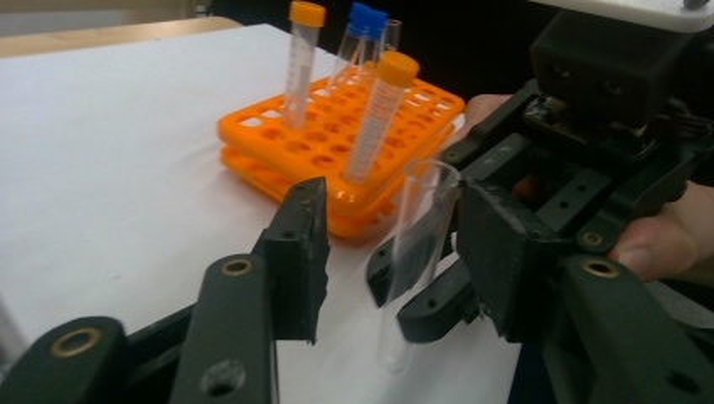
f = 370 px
Operator: Is the orange cap at x=398, y=68 less than 40 millimeters in width? Answer in JSON.
Robot: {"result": true}
Operator: To bring the orange rack at x=278, y=155 to the orange cap at x=398, y=68, is the motion to the right or to the left in the image? Answer in JSON.
Robot: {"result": "right"}
Operator: The orange cap at x=398, y=68 remains still. In the picture, must the orange rack at x=278, y=155 travel down or up to get to it? Answer in JSON.
Robot: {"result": "up"}
